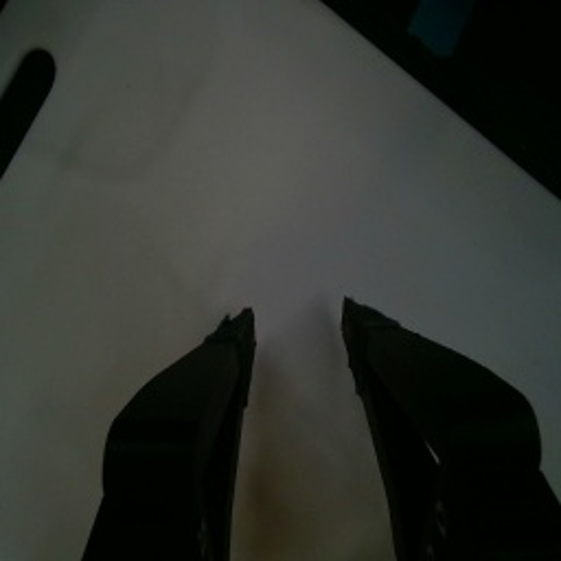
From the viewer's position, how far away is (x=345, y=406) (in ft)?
0.51

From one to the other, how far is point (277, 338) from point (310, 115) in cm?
8.3

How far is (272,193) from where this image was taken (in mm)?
165

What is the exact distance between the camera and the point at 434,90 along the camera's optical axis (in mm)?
167

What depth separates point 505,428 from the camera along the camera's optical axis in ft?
0.23

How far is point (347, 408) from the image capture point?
0.509 ft

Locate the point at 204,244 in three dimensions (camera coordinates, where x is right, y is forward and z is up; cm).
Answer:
(-3.6, 16.4, 1.3)

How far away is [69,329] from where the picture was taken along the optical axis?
163 mm

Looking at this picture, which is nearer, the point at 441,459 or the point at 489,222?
the point at 441,459

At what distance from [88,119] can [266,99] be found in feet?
0.29

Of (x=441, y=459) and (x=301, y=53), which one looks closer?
(x=441, y=459)

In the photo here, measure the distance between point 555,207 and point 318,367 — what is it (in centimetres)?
12.5

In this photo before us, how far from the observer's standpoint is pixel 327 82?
0.553ft

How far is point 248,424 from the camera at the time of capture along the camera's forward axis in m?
0.16

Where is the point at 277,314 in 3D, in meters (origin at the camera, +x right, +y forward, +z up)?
(-0.001, 0.160, -0.012)

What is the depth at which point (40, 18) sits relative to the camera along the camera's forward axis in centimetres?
17.7

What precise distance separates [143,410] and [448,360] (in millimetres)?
76

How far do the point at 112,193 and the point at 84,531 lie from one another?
0.12 metres

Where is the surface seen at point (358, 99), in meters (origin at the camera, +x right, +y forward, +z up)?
(0.038, 0.167, 0.066)
